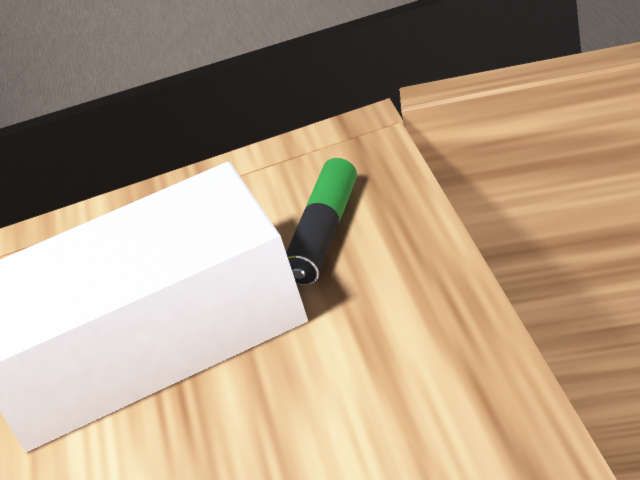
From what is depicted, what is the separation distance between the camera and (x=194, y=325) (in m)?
0.275

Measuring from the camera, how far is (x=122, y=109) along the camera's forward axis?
127.0 centimetres

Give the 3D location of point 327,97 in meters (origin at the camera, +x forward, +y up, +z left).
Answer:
(1.312, 0.168, -0.009)

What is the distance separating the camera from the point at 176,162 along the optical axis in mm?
1325

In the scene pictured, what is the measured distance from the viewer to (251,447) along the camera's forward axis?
10.28 inches

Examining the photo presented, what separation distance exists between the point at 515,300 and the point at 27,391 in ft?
0.661

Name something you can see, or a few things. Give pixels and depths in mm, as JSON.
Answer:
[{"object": "block", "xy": [138, 303], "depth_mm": 265}]

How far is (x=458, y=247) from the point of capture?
29.9 centimetres

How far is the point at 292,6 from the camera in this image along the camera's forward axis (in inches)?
139.36

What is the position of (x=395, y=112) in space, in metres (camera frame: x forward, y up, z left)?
(0.356, 0.041, -0.024)

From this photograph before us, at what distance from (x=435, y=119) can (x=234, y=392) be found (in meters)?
0.127

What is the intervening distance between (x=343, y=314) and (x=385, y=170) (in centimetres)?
6.1

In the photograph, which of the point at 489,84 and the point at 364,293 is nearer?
the point at 364,293

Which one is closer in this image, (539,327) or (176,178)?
(176,178)

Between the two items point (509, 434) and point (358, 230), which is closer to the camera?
point (509, 434)

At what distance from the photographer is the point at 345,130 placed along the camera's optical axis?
35.4cm

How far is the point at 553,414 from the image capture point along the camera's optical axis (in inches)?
9.76

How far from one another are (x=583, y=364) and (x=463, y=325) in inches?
6.67
